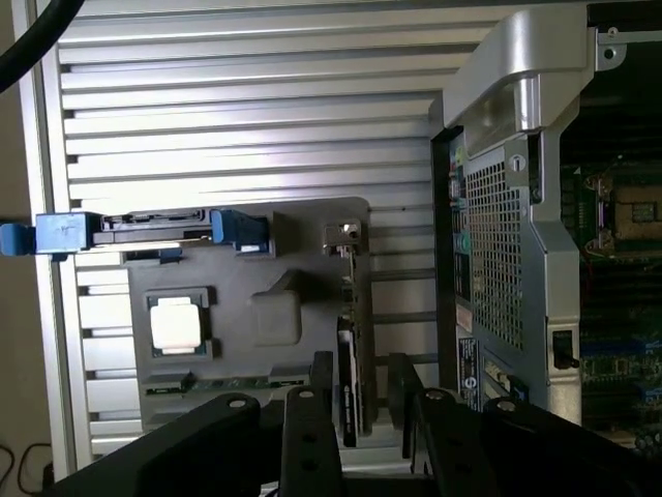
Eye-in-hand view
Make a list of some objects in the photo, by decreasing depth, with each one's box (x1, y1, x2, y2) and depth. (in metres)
green computer motherboard: [562, 157, 662, 458], 0.345 m
silver computer case: [430, 5, 596, 423], 0.215 m

